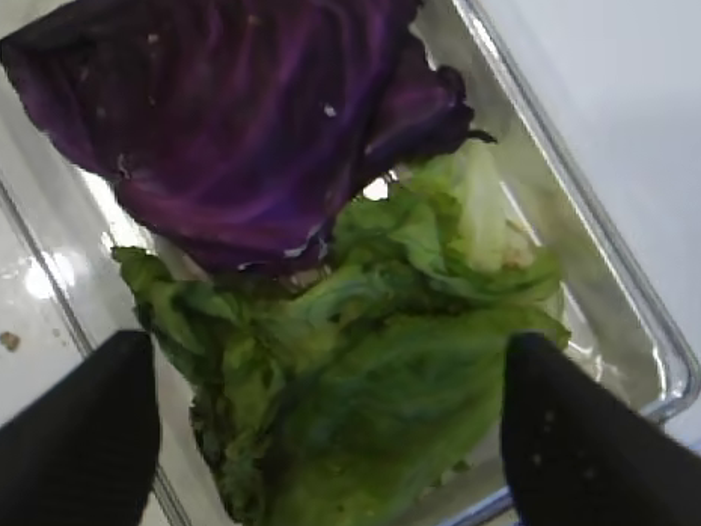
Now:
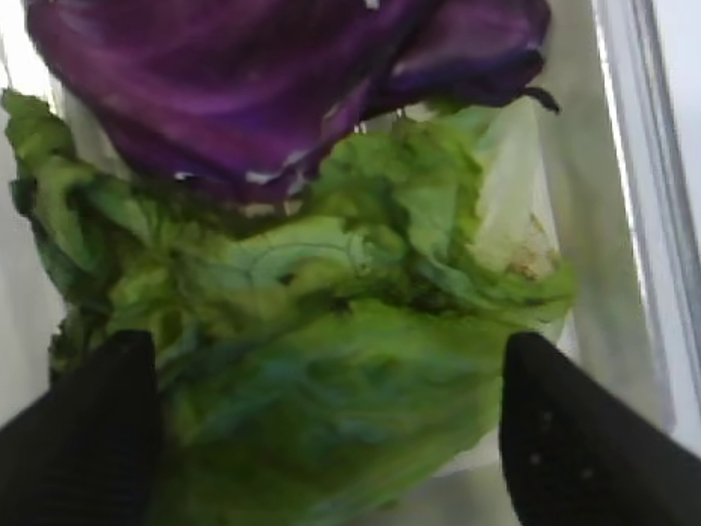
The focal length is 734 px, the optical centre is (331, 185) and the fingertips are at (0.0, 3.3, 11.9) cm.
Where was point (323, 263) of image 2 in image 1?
[357, 298]
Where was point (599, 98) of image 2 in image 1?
[520, 125]
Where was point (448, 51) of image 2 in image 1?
[399, 126]
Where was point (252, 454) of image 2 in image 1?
[348, 451]
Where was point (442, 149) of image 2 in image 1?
[414, 195]
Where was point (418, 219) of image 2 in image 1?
[413, 248]
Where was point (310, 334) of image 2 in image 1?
[361, 350]
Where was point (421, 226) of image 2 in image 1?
[416, 253]
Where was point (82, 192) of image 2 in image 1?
[181, 298]
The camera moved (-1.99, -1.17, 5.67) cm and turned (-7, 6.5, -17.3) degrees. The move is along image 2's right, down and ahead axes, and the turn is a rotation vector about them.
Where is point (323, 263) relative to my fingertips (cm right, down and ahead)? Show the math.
In image 1: (357, 298)
Lens distortion: small
Corrected for the turn = (357, 298) rotated by (7, -6.5, 17.3) degrees = (254, 199)
Disparity in x = 254 - 323 = -69 px
Pixels from centre = 254 - 331 = -77 px
Depth = (focal length * move right - pixels from centre * move ahead) / disparity = (734 * (-1.99) - (-77) * 5.67) / (-69) = (-1460.66 - (-436.59)) / (-69) = -1024.07 / (-69) = 14.8 cm
Right of the camera = (x - centre x) * depth / focal length = (323 - 331) * 14.8 / 734 = -0.2 cm
Down from the camera = (y - centre y) * depth / focal length = (263 - 185) * 14.8 / 734 = 1.6 cm
Offset = (right, down, depth) - fingertips = (-0.2, 1.6, 14.8) - (0.0, 3.3, 11.9) = (-0.2, -1.7, 2.9) cm
Would the fingertips close on that exact spot? no
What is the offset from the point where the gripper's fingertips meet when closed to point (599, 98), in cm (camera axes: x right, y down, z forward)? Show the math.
In image 1: (520, 125)
Lens distortion: small
Corrected for the turn = (520, 125) rotated by (7, -6.5, 17.3) degrees = (459, 84)
Disparity in x = 459 - 599 = -140 px
Pixels from centre = 459 - 331 = 128 px
Depth = (focal length * move right - pixels from centre * move ahead) / disparity = (734 * (-1.99) - 128 * 5.67) / (-140) = (-1460.66 - 725.76) / (-140) = -2186.42 / (-140) = 15.6 cm
Right of the camera = (x - centre x) * depth / focal length = (599 - 331) * 15.6 / 734 = 5.7 cm
Down from the camera = (y - centre y) * depth / focal length = (98 - 185) * 15.6 / 734 = -1.8 cm
Offset = (right, down, depth) - fingertips = (5.7, -1.8, 15.6) - (0.0, 3.3, 11.9) = (5.7, -5.1, 3.7) cm
Would the fingertips close on that exact spot? no
